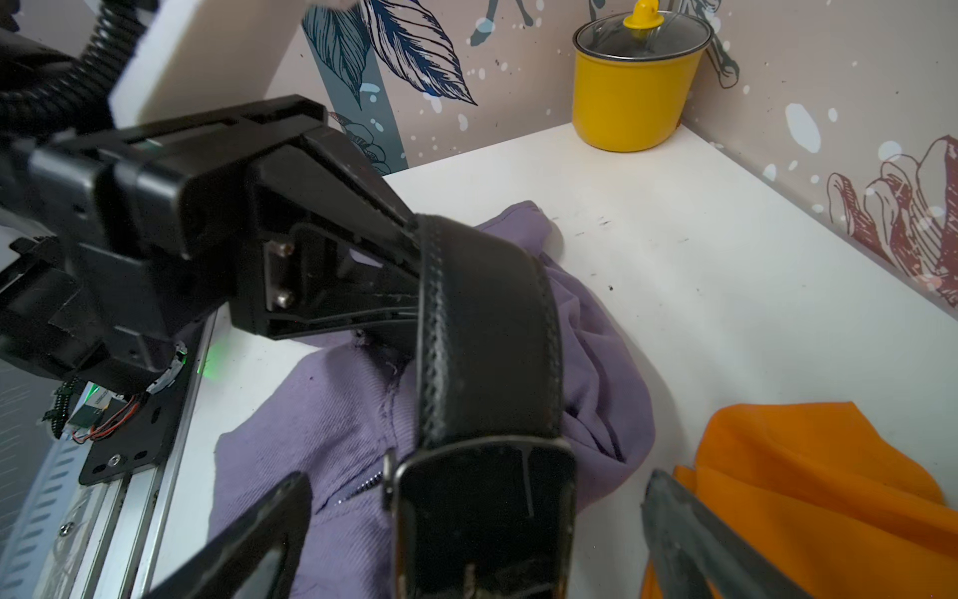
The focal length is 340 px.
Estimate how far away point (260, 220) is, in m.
0.10
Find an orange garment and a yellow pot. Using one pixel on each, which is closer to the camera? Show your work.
Orange garment: pixel (800, 477), depth ≈ 22.6 cm
Yellow pot: pixel (636, 65), depth ≈ 41.0 cm
Comparison: 22.6 < 41.0
Closer to the camera: orange garment
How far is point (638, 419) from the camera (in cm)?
23.0
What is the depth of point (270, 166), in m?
0.10
